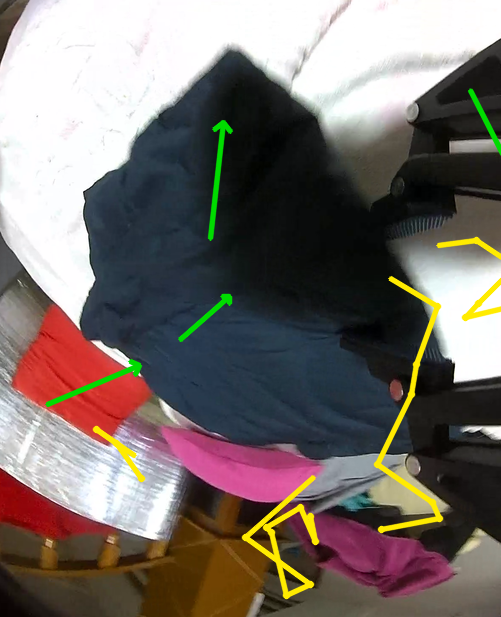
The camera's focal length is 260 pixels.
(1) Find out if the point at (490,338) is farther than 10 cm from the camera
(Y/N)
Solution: Y
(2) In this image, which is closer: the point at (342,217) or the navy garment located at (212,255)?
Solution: The point at (342,217), I think.
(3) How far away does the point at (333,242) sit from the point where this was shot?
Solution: The camera is 11 cm from the point at (333,242).
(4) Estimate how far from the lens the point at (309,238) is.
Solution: 12 cm or so.
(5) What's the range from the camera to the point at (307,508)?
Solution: It's about 75 cm away.
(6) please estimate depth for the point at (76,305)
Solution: Roughly 46 cm from the viewpoint.
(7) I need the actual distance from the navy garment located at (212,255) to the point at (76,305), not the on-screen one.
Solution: Best guess: 47 cm.
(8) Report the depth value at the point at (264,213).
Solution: It's roughly 12 cm from the lens.
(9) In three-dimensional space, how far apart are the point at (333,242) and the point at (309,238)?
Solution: Around 1 cm, point to point.
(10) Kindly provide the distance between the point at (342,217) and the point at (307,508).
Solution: It's about 103 cm.
